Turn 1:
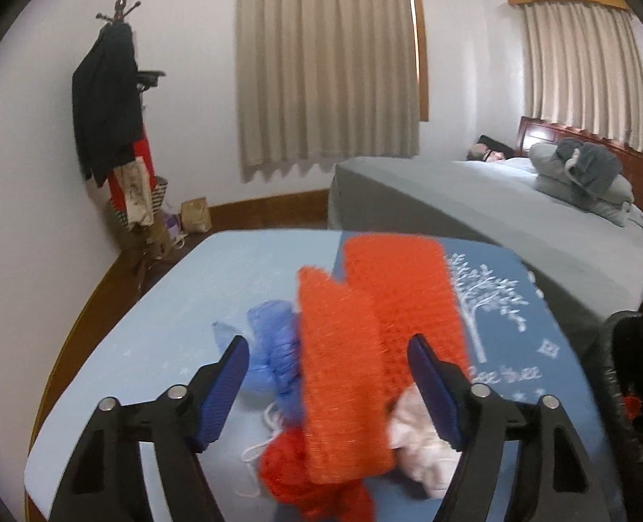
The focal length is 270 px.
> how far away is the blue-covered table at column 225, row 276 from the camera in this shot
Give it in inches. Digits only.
14.6
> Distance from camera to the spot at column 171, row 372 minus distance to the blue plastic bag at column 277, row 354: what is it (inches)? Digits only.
2.1
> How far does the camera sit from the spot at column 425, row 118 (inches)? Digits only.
84.1
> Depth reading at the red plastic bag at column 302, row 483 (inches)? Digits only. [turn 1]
4.3
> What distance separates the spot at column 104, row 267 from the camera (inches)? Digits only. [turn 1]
44.0
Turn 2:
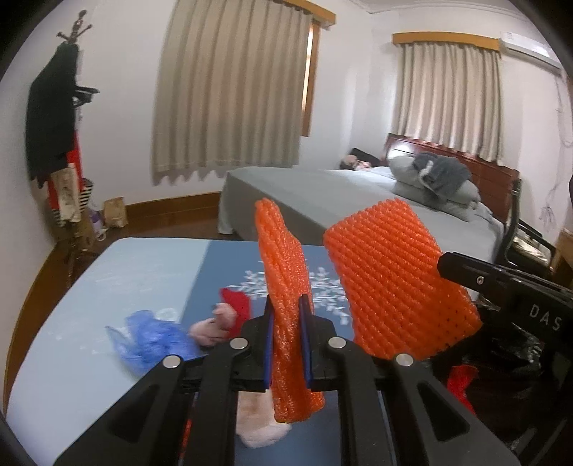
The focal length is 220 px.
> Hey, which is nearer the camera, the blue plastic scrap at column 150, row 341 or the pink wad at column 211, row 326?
blue plastic scrap
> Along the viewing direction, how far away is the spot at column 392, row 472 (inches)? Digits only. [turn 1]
5.2
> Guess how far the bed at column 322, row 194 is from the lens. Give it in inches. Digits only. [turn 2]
45.1
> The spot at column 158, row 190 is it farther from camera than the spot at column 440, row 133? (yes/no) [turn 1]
No.
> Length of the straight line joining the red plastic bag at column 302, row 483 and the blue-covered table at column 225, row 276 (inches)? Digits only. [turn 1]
12.2
